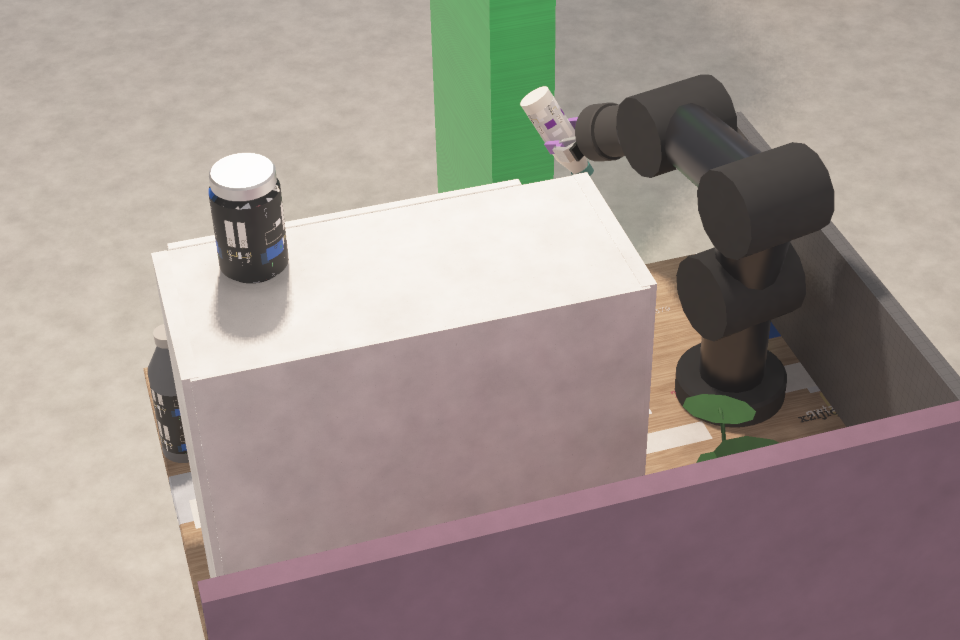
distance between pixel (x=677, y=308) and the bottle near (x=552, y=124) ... 0.30m
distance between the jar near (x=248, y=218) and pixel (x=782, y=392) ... 0.82m
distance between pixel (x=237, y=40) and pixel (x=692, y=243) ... 1.46m
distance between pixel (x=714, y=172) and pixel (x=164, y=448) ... 0.74m
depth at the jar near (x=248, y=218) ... 1.46m
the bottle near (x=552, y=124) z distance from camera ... 2.23m
